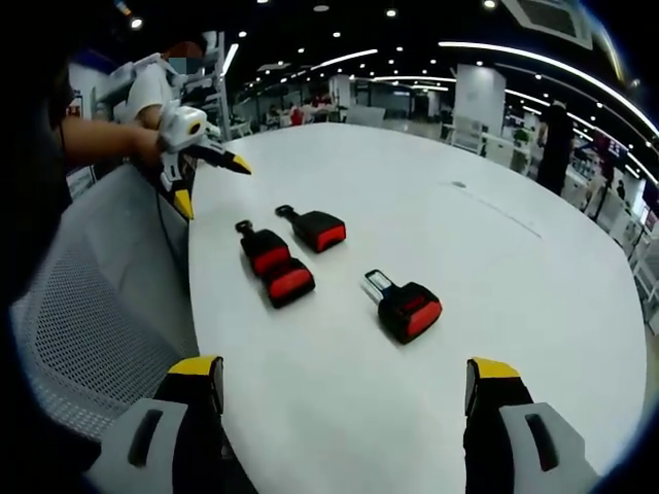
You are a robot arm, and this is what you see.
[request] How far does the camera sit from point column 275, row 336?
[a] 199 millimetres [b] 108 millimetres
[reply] [a]
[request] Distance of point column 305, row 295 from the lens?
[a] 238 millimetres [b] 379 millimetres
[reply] [a]
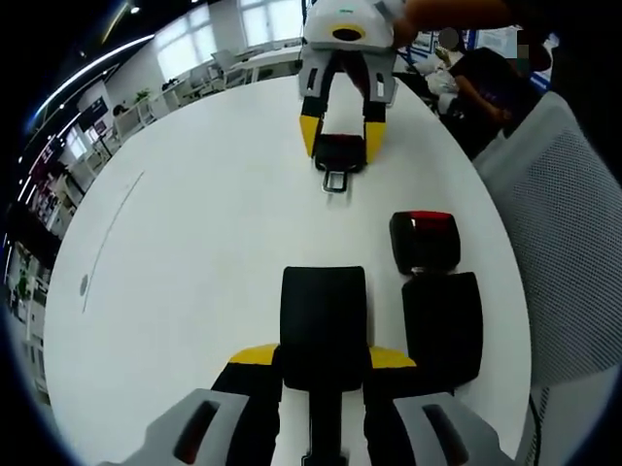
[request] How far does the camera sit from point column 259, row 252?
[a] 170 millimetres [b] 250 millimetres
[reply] [a]
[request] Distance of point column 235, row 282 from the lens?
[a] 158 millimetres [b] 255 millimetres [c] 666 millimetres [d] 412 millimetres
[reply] [a]
